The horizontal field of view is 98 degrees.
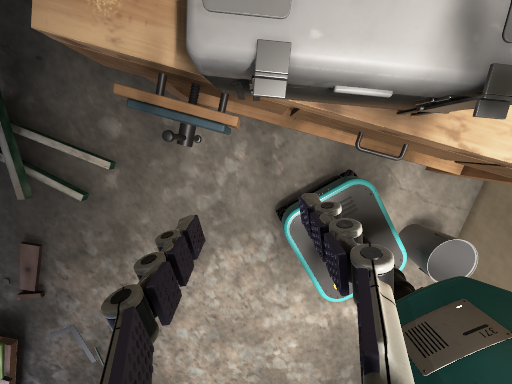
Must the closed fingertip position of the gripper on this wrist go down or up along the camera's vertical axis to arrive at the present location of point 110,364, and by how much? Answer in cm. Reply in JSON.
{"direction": "down", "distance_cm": 2.5}

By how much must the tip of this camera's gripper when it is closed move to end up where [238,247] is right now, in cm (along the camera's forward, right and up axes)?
(118.2, -10.0, -30.5)

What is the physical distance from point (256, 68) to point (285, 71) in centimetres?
2.7

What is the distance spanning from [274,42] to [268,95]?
0.045 meters

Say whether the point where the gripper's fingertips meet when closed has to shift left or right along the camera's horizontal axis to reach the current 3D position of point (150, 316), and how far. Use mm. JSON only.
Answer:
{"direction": "left", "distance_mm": 41}

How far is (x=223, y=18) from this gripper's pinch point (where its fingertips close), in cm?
19.4

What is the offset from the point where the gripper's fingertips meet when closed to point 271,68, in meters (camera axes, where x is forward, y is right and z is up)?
(0.062, 0.018, 0.140)

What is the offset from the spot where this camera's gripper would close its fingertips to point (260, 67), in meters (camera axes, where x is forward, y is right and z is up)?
(0.062, 0.008, 0.141)

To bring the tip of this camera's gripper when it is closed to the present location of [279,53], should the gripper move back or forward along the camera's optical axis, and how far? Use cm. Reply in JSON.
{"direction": "forward", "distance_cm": 6.0}

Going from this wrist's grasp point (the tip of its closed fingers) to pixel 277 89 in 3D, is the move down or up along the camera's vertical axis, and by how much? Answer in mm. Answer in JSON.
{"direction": "up", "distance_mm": 124}

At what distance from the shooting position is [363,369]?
59mm

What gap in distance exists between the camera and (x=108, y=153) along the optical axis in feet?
3.970

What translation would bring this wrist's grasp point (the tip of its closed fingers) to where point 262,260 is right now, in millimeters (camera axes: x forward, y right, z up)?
(1201, 43, -388)

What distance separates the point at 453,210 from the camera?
4.241ft

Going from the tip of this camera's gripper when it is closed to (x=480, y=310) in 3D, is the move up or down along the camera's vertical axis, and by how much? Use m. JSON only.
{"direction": "down", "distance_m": 0.222}

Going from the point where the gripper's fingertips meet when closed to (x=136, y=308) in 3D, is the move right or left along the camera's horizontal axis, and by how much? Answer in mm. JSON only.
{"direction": "left", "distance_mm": 43}

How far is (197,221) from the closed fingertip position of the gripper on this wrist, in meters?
0.039

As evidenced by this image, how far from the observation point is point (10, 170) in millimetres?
1135

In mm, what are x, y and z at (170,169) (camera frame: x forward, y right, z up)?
(1231, -471, 124)
